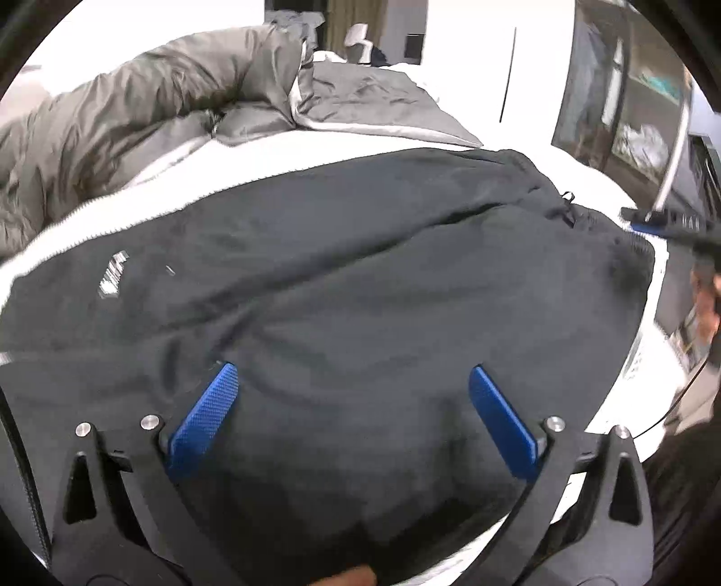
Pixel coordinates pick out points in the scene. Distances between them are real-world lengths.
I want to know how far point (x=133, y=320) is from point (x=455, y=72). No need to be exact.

Around 2635 millimetres.

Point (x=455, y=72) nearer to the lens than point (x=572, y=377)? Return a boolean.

False

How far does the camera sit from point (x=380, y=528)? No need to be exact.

Around 97 millimetres.

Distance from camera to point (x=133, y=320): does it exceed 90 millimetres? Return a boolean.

True

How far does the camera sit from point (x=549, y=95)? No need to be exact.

Around 1468 millimetres.

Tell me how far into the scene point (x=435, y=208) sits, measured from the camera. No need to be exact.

Around 308 millimetres.

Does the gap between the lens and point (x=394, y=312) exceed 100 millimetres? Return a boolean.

True

